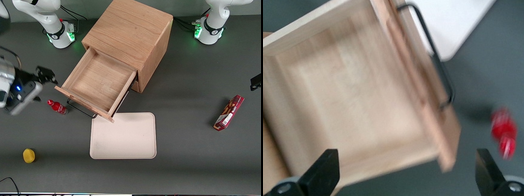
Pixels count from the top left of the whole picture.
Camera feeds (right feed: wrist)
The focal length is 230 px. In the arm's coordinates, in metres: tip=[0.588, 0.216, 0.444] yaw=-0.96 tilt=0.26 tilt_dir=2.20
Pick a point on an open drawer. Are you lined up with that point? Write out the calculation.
Open drawer: pixel (351, 97)
Spot straight below the gripper: (462, 70)
Offset right in the image ≈ -0.165 m
Offset up in the image ≈ -0.018 m
Image right, in the arm's axes = (cos(yaw), sin(yaw)) = (cos(-0.96), sin(-0.96)) = (0.574, -0.819)
Image up, in the arm's axes = (-sin(yaw), cos(yaw)) = (0.819, 0.574)
Move = offset right × image right + offset up × image up = -0.165 × (0.574, -0.819) + (-0.018) × (0.819, 0.574) = (-0.109, 0.125) m
Target = tip + move = (0.588, 0.216) + (-0.109, 0.125) = (0.479, 0.341) m
Distance to move = √((-0.109)² + 0.125²) = 0.166 m
Lined up (within 0.02 m)? 0.166 ≥ 0.02, so no
